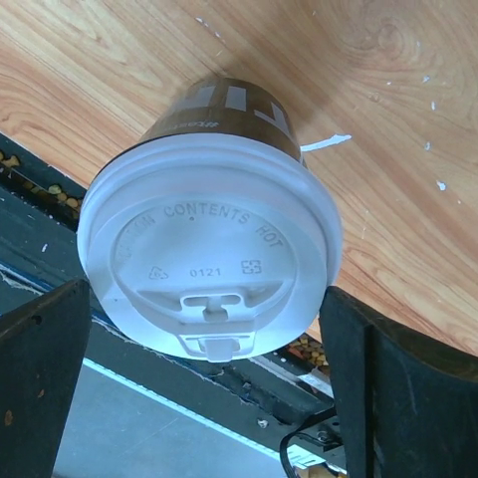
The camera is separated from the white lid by 13 cm.
